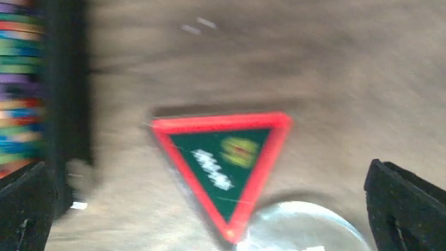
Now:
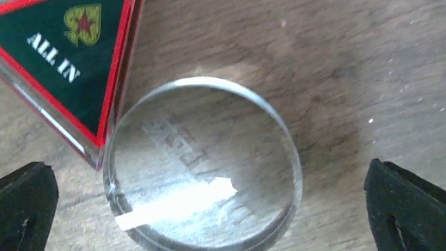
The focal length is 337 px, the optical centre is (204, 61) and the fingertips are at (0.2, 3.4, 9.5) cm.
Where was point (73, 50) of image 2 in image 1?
[226, 167]
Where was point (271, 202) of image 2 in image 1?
out of view
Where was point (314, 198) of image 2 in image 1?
out of view
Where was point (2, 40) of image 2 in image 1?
[179, 149]
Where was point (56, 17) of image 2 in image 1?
[218, 142]
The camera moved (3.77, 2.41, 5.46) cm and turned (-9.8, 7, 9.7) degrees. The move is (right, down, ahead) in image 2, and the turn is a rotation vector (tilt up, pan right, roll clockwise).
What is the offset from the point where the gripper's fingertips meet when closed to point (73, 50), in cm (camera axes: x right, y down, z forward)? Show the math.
In image 1: (226, 167)
Lens distortion: small
Without the rotation = (226, 167) rotated by (9.8, -7, -9.7) degrees = (197, 105)
Parallax in x = 197 - 73 = 124 px
Pixels from centre = 197 - 204 = -7 px
Depth = (focal length * move right - pixels from centre * move ahead) / parallax = (337 * 3.77 - (-7) * 5.46) / 124 = (1270.49 - (-38.22)) / 124 = 1308.71 / 124 = 10.6 cm
Right of the camera = (x - centre x) * depth / focal length = (73 - 204) * 10.6 / 337 = -4.1 cm
Down from the camera = (y - centre y) * depth / focal length = (50 - 61) * 10.6 / 337 = -0.3 cm
Offset = (right, down, depth) - fingertips = (-4.1, -0.3, 10.6) - (0.2, 3.4, 9.5) = (-4.3, -3.7, 1.1) cm
Between the fingers? no
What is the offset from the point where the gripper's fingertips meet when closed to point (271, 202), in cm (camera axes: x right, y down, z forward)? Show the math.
In image 1: out of view, so can't triangulate
Depth by eye ~ 11.1 cm
Right of the camera = (x - centre x) * depth / focal length = (271 - 204) * 11.1 / 337 = 2.2 cm
Down from the camera = (y - centre y) * depth / focal length = (202 - 61) * 11.1 / 337 = 4.6 cm
Offset = (right, down, depth) - fingertips = (2.2, 4.6, 11.1) - (0.2, 3.4, 9.5) = (2.0, 1.2, 1.6) cm
Between the fingers? maybe
